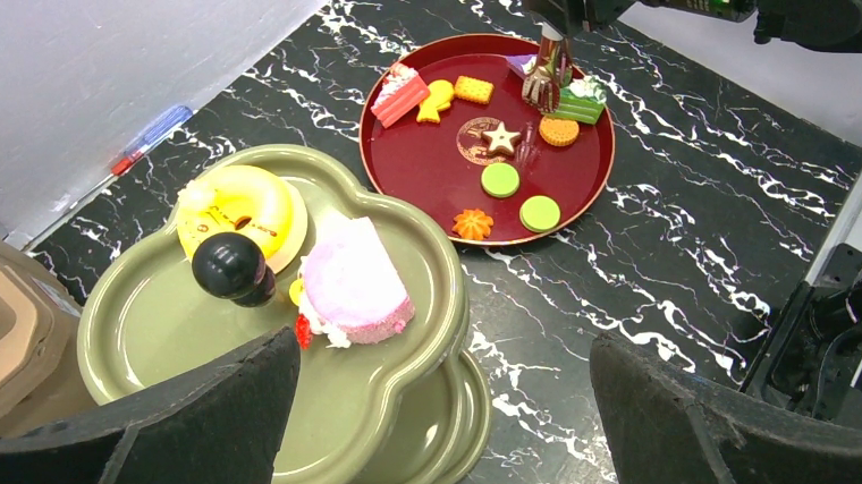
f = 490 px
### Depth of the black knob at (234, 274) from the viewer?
20.3 centimeters

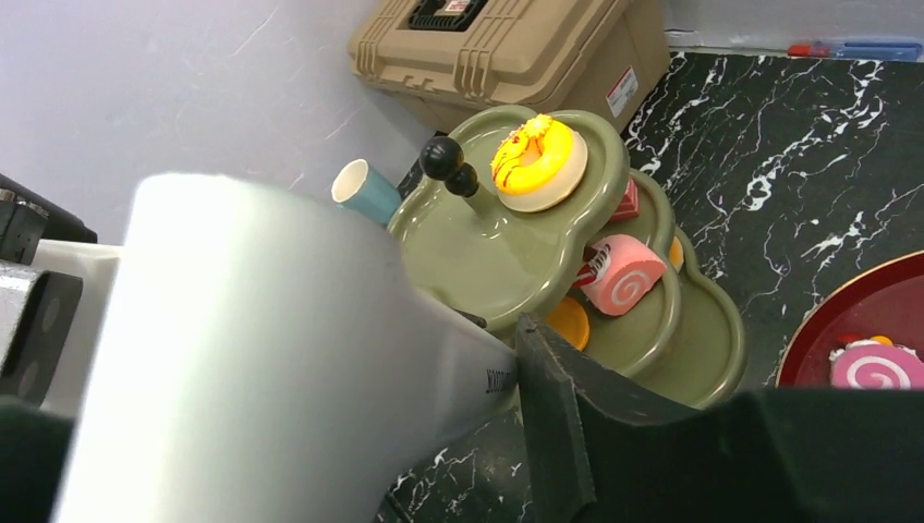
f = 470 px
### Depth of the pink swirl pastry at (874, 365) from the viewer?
35.1 centimeters

